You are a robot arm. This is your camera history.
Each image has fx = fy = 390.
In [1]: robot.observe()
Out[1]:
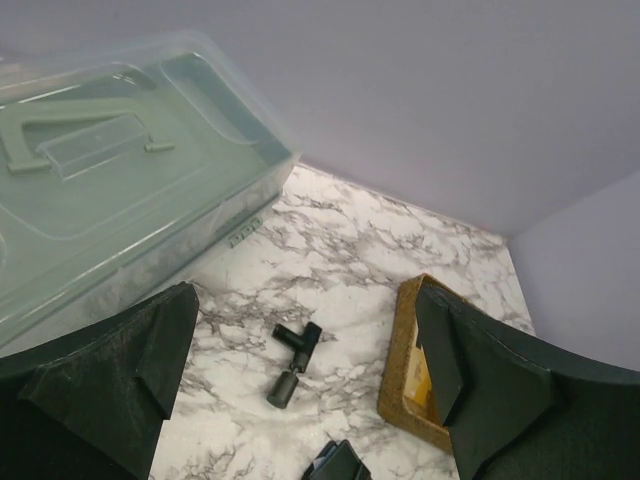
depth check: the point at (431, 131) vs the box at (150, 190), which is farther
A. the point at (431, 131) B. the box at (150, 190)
A. the point at (431, 131)
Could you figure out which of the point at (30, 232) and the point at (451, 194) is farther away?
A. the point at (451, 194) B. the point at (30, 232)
A. the point at (451, 194)
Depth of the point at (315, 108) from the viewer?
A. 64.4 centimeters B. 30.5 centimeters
A. 64.4 centimeters
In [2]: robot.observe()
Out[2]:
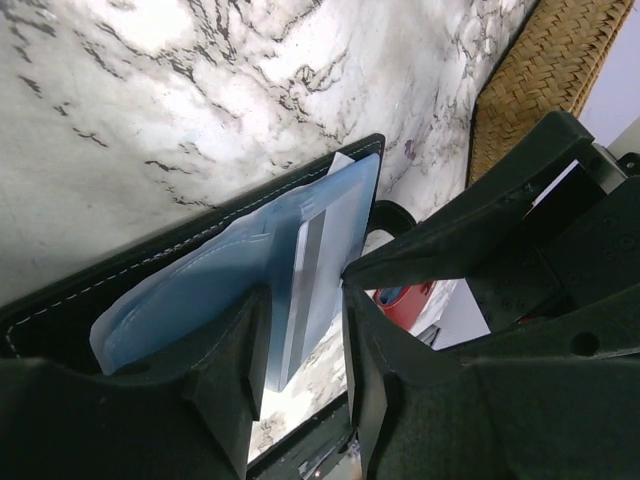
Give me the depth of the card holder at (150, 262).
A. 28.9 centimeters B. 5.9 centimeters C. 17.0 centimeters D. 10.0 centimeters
D. 10.0 centimeters
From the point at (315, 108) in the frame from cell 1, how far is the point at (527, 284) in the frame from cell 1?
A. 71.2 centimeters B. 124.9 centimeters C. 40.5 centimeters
A. 71.2 centimeters
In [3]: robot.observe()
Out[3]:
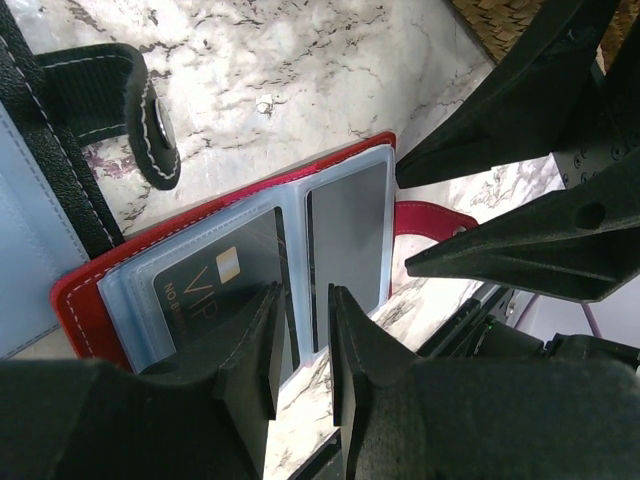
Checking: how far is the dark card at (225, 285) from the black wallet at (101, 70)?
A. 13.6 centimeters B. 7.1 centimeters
B. 7.1 centimeters
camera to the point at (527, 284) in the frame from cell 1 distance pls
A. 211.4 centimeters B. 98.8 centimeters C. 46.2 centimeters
B. 98.8 centimeters
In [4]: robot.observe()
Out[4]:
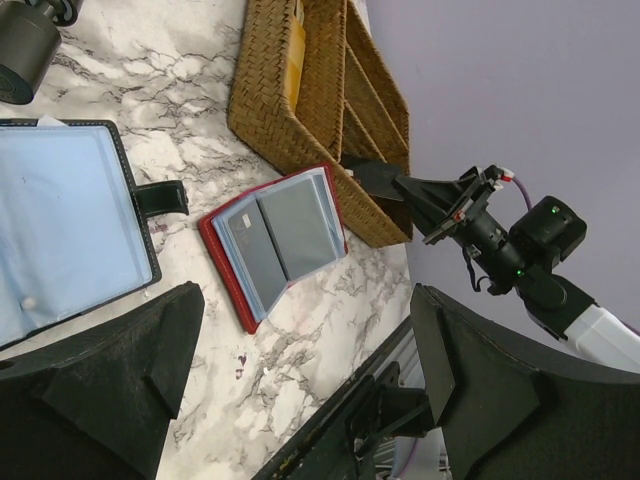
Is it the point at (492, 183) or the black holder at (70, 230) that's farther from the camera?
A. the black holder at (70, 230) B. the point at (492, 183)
B. the point at (492, 183)
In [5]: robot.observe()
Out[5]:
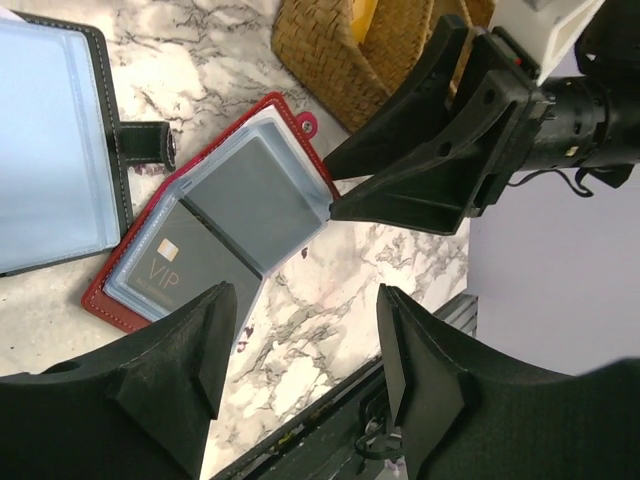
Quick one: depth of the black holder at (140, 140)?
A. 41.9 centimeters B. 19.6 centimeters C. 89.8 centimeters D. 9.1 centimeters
B. 19.6 centimeters
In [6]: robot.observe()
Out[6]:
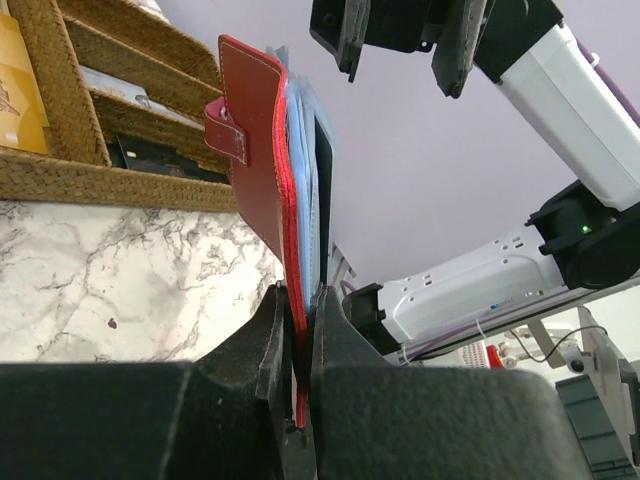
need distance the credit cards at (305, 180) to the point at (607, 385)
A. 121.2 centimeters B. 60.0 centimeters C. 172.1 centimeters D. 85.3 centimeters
D. 85.3 centimeters
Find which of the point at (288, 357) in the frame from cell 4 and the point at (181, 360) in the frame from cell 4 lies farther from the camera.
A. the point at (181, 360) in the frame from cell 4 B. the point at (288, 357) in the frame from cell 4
B. the point at (288, 357) in the frame from cell 4
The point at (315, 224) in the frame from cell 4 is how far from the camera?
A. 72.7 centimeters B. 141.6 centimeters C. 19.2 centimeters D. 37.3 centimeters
D. 37.3 centimeters
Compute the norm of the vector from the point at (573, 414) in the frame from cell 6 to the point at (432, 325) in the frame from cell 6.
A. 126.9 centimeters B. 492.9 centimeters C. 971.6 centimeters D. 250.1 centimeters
D. 250.1 centimeters
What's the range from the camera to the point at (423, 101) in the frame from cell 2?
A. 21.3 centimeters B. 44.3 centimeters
A. 21.3 centimeters
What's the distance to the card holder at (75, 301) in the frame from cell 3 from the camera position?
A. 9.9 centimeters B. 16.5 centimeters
A. 9.9 centimeters
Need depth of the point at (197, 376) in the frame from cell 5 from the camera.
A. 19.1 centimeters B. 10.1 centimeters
B. 10.1 centimeters
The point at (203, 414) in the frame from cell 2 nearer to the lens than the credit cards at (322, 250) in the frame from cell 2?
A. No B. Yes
B. Yes
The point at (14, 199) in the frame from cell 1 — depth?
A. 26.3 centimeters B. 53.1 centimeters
A. 26.3 centimeters
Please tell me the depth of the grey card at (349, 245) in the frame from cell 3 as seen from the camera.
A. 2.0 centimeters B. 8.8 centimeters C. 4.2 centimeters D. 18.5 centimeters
D. 18.5 centimeters
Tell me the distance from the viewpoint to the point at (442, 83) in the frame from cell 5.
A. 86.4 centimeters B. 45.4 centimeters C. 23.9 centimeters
C. 23.9 centimeters
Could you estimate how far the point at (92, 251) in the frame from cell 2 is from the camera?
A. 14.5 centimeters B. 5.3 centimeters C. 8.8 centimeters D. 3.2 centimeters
C. 8.8 centimeters
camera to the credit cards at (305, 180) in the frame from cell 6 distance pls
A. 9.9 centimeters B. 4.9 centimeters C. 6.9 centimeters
A. 9.9 centimeters
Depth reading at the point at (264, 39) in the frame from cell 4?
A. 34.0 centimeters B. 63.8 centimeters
A. 34.0 centimeters
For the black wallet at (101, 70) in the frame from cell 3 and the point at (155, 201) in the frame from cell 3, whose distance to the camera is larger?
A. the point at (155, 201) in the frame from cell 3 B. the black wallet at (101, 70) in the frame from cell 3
A. the point at (155, 201) in the frame from cell 3
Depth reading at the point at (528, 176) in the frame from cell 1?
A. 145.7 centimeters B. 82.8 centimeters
B. 82.8 centimeters
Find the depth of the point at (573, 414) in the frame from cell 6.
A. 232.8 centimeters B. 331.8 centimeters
A. 232.8 centimeters
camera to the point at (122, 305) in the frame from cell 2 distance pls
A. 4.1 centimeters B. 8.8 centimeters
B. 8.8 centimeters
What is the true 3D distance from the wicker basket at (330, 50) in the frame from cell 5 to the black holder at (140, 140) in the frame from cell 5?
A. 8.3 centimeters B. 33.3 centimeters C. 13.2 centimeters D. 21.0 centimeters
C. 13.2 centimeters
